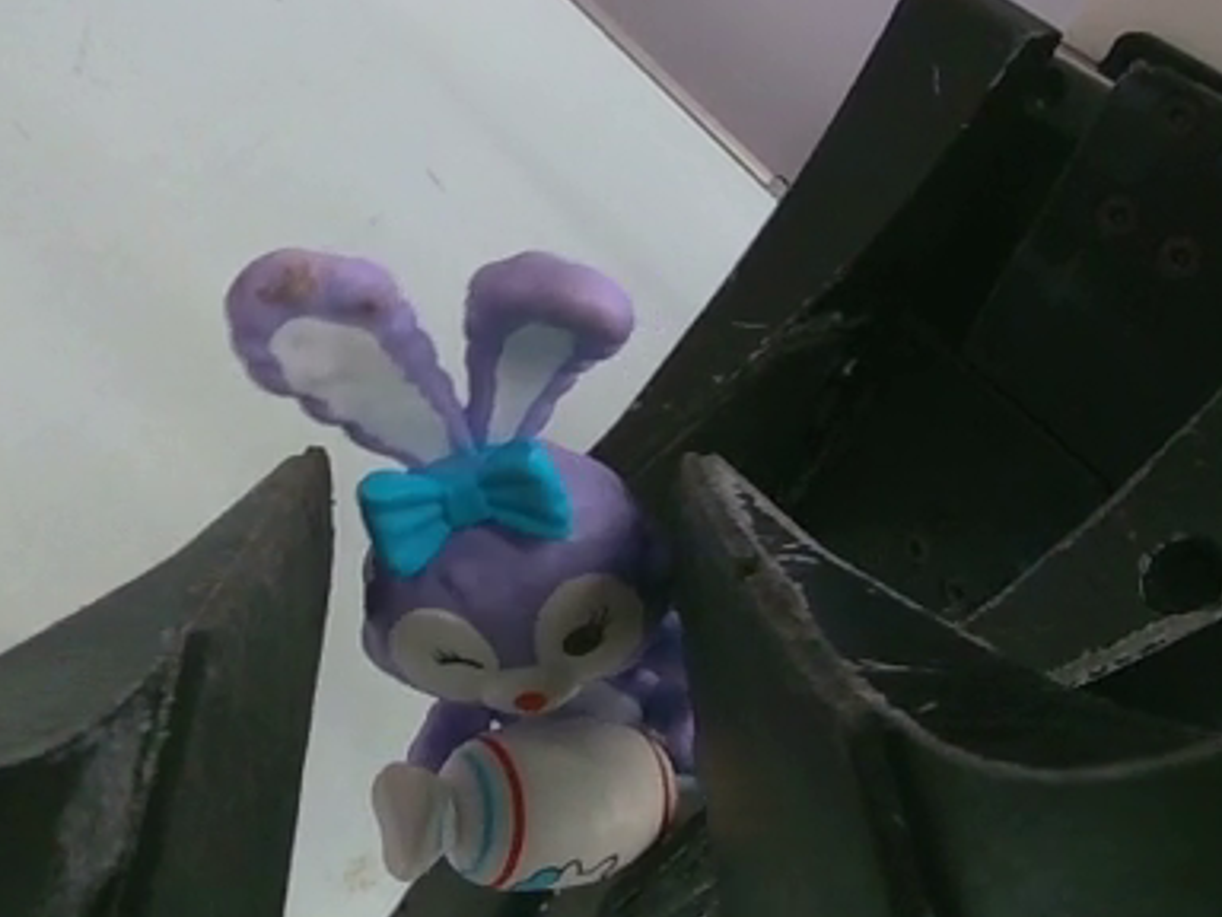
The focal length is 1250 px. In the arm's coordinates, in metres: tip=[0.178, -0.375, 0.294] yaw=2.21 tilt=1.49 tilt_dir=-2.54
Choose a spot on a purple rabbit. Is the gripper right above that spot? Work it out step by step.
Purple rabbit: pixel (513, 574)
Spot straight below the gripper: (498, 485)
Error right in the image ≈ -0.003 m
Error up in the image ≈ -0.016 m
Image right, in the arm's axes = (cos(yaw), sin(yaw)) = (cos(2.21), sin(2.21)) = (-0.597, 0.803)
Image up, in the arm's axes = (-sin(yaw), cos(yaw)) = (-0.803, -0.597)
Move = error right × image right + error up × image up = -0.003 × (-0.597, 0.803) + (-0.016) × (-0.803, -0.597) = (0.015, 0.007) m
Goal = tip + move = (0.178, -0.375) + (0.015, 0.007) = (0.193, -0.368) m
Length of the move = √(0.015² + 0.007²) = 0.017 m
Lined up (within 0.02 m)? 0.017 < 0.02, so yes
